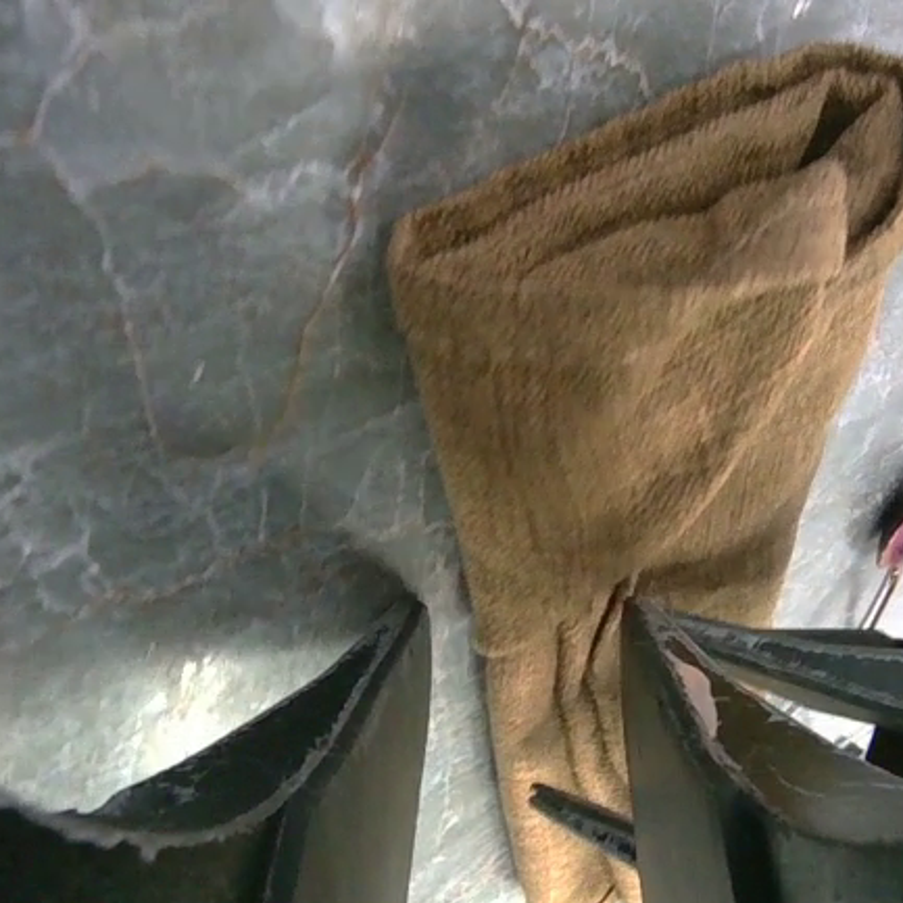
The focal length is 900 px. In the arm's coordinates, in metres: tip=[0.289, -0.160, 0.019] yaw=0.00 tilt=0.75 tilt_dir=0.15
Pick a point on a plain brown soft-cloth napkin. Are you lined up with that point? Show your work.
Plain brown soft-cloth napkin: at (637, 290)
Going straight down, the gripper lands at: (517, 613)
Gap right in the picture ≈ 0.010 m
Gap up in the picture ≈ 0.062 m
Picture right, in the arm's axes = (cos(yaw), sin(yaw)) = (cos(0.00), sin(0.00)) = (1.000, 0.000)
Picture up, in the arm's axes = (-sin(yaw), cos(yaw)) = (0.000, 1.000)
Move = gap right × picture right + gap up × picture up = 0.010 × (1.000, 0.000) + 0.062 × (0.000, 1.000) = (0.010, 0.062) m
New position = tip + move = (0.289, -0.160) + (0.010, 0.062) = (0.299, -0.098) m
Length of the move = √(0.010² + 0.062²) = 0.063 m
Lined up (within 0.02 m)? 0.063 ≥ 0.02, so no
